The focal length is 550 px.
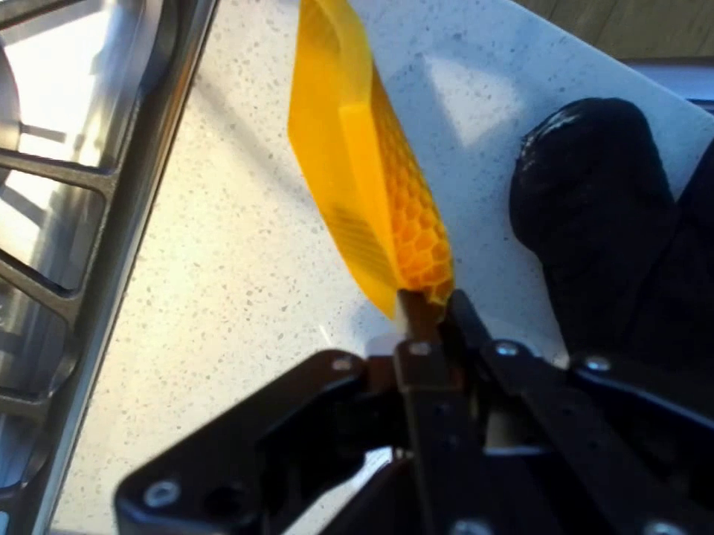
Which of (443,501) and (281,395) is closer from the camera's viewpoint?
(443,501)

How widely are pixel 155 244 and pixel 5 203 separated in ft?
0.298

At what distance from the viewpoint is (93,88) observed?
0.298 meters

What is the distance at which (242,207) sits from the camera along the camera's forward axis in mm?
320

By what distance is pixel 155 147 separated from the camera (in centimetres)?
27.1

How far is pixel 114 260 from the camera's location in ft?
0.922

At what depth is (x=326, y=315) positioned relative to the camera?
358 mm

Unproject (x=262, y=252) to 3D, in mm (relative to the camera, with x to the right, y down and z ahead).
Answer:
(-58, -9, 332)

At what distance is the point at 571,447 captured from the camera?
3.53 inches

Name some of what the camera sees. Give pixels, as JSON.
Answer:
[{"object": "placemat", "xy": [336, 178]}]

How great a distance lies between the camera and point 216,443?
3.68 inches

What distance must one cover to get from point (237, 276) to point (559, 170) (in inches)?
7.89

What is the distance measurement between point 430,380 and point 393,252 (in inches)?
2.24

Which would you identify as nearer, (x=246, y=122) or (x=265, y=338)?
(x=246, y=122)

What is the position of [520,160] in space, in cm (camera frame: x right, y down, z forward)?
(9.9, -6.5, 33.7)

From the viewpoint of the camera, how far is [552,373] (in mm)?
122

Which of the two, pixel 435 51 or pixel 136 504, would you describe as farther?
pixel 435 51

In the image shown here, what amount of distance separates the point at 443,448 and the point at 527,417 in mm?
21
